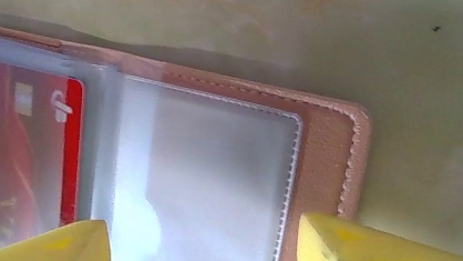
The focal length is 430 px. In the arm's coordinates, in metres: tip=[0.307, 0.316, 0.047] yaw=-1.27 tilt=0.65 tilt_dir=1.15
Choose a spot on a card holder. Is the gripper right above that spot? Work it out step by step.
Card holder: pixel (203, 166)
Going straight down, the gripper lands at: (259, 193)
Error right in the picture: about -0.018 m
Error up in the picture: about 0.006 m
Picture right, in the arm's axes = (cos(yaw), sin(yaw)) = (cos(-1.27), sin(-1.27)) = (0.296, -0.955)
Picture up, in the arm's axes = (-sin(yaw), cos(yaw)) = (0.955, 0.296)
Move = error right * picture right + error up * picture up = -0.018 * (0.296, -0.955) + 0.006 * (0.955, 0.296) = (0.000, 0.019) m
Target = tip + move = (0.307, 0.316) + (0.000, 0.019) = (0.307, 0.335) m
Distance to move = sqrt(0.000^2 + 0.019^2) = 0.019 m
Lined up (within 0.02 m)? 0.019 < 0.02, so yes
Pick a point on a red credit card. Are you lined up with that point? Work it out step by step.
Red credit card: pixel (30, 110)
Going straight down, the gripper lands at: (259, 193)
Error right in the picture: about -0.090 m
Error up in the picture: about 0.021 m
Picture right, in the arm's axes = (cos(yaw), sin(yaw)) = (cos(-1.27), sin(-1.27)) = (0.296, -0.955)
Picture up, in the arm's axes = (-sin(yaw), cos(yaw)) = (0.955, 0.296)
Move = error right * picture right + error up * picture up = -0.090 * (0.296, -0.955) + 0.021 * (0.955, 0.296) = (-0.007, 0.092) m
Target = tip + move = (0.307, 0.316) + (-0.007, 0.092) = (0.300, 0.408) m
Distance to move = sqrt((-0.007)^2 + 0.092^2) = 0.092 m
Lined up (within 0.02 m)? 0.092 >= 0.02, so no
